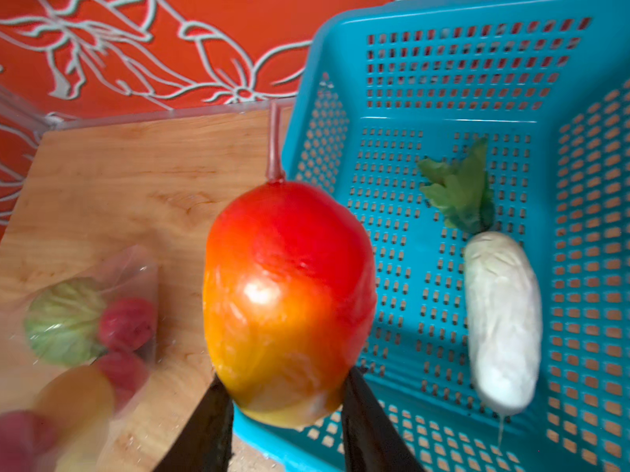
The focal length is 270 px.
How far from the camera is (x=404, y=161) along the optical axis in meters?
0.314

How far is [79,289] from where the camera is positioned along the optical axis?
29.2 cm

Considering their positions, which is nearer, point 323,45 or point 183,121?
point 323,45

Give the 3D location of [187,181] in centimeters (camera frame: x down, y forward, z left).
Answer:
(-7.7, 38.3, 19.5)

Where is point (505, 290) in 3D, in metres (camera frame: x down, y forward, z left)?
(0.038, 0.220, -0.144)

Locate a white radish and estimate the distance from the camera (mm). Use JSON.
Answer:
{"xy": [502, 319], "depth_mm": 217}

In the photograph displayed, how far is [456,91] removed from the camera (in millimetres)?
294

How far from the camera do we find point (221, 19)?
0.982ft

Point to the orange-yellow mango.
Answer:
[288, 294]

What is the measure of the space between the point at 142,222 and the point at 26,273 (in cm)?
25.5

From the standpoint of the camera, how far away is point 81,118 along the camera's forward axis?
509 mm

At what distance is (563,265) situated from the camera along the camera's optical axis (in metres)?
0.244

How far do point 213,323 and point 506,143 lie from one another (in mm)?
340

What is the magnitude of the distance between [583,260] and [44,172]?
0.795 meters

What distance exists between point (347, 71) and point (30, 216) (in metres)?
0.612

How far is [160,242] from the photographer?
36.7 cm

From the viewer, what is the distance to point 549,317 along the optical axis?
245 mm

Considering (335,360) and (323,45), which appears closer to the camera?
(335,360)

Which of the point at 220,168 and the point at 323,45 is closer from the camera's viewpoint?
the point at 323,45
